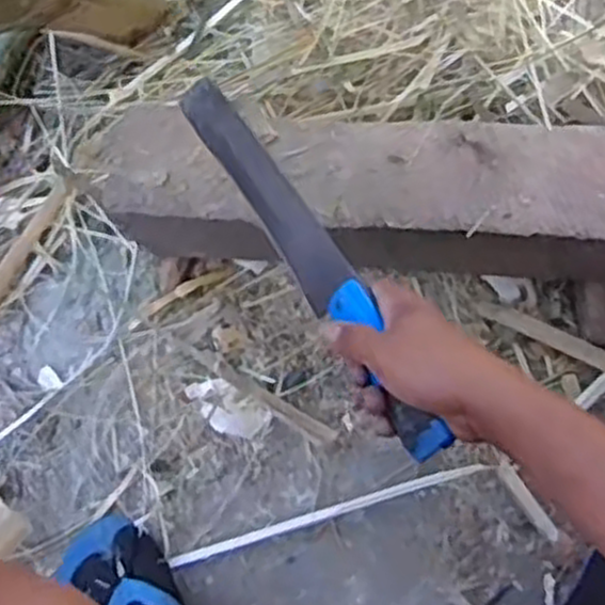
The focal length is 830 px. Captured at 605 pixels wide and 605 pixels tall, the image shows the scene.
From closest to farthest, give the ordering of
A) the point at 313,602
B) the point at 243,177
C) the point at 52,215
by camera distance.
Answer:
the point at 243,177, the point at 313,602, the point at 52,215

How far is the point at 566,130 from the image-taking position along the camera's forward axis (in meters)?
0.705

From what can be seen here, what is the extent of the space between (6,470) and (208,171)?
342 mm

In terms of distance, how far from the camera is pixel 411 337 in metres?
0.505

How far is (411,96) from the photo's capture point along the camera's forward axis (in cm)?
83.9

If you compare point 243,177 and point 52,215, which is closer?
point 243,177

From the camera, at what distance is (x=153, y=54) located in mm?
927

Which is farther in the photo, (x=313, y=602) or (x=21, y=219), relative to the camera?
(x=21, y=219)

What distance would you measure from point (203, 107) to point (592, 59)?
0.372 m

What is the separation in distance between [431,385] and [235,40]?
0.584m

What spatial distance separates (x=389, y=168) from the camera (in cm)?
71.5

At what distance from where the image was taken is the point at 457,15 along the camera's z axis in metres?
0.839

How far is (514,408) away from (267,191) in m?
0.260

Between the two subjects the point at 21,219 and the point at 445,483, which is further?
the point at 21,219

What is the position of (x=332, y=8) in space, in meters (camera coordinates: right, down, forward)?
(0.034, -0.332, 0.899)

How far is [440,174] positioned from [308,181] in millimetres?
115

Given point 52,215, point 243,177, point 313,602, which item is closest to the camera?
point 243,177

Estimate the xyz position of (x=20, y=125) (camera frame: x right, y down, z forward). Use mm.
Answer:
(-315, -200, 919)

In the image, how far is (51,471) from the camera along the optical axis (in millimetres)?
810

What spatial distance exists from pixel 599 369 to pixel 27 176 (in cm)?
61.7

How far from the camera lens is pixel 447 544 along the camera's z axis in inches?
30.49

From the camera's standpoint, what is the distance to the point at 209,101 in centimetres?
66.6

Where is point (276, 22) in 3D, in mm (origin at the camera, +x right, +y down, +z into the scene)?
(-30, -325, 930)
